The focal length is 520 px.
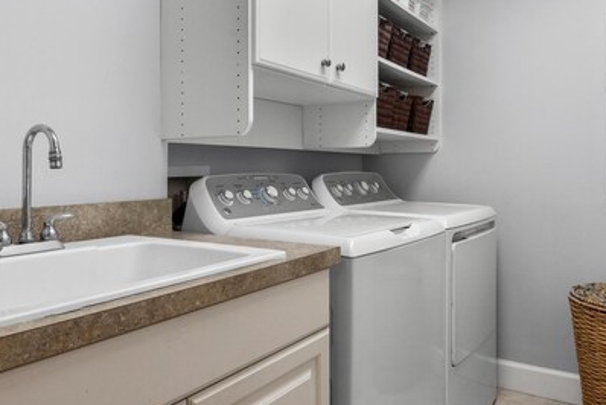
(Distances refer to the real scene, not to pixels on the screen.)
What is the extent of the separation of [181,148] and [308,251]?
793 mm

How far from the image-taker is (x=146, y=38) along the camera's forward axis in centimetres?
167

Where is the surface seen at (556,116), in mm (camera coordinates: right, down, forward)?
(1231, -417, 2434)

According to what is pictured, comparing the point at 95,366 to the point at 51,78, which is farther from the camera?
the point at 51,78

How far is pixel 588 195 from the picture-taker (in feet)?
7.81

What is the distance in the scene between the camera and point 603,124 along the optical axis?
2.31m

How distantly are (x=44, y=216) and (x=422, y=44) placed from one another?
6.43ft

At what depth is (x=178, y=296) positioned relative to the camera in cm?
91

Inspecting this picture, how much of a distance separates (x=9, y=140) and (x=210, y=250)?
0.57 meters

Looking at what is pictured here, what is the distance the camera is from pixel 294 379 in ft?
4.07

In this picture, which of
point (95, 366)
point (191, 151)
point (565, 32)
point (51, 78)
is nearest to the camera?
point (95, 366)

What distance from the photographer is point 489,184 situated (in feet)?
8.65

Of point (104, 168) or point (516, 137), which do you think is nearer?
point (104, 168)

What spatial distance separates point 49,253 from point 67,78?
51 centimetres

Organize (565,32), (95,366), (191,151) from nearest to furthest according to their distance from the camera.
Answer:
(95,366), (191,151), (565,32)

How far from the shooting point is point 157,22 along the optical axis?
5.57 ft

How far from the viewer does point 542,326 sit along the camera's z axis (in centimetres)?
252

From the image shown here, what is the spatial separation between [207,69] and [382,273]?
0.81 meters

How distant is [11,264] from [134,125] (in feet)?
1.97

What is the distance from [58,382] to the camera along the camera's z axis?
0.76 m

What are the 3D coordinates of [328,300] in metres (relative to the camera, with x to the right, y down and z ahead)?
(0.07, 0.25, 1.36)

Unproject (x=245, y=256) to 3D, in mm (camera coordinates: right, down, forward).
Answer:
(-127, 119, 1194)

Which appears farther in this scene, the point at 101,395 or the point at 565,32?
the point at 565,32
